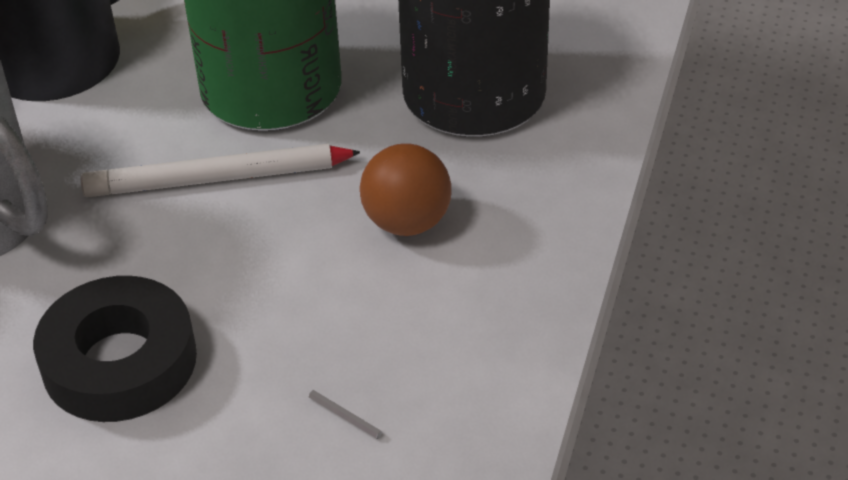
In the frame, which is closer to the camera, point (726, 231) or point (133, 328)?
point (133, 328)

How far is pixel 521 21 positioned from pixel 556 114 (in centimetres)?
7.4

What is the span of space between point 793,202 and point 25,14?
1.07 m

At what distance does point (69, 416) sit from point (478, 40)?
25.3cm

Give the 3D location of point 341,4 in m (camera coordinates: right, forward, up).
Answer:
(-0.046, 0.831, 0.131)

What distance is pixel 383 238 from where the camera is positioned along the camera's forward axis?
70.1 cm

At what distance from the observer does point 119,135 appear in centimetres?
75.8

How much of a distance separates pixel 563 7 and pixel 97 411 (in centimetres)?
35.4

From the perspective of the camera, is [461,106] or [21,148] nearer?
[21,148]

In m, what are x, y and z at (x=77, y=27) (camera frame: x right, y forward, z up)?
(-0.176, 0.757, 0.108)

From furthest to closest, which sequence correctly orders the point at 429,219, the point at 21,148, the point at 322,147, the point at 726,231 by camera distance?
1. the point at 726,231
2. the point at 322,147
3. the point at 429,219
4. the point at 21,148

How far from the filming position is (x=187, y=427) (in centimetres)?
62.6

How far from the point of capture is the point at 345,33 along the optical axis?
0.81m

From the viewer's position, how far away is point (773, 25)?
184.2 centimetres

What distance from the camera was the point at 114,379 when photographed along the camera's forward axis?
620 mm

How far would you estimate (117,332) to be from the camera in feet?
2.17

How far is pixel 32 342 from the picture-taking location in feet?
2.17

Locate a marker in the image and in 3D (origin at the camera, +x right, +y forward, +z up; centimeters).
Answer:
(213, 169), at (-10.2, 72.3, 3.4)
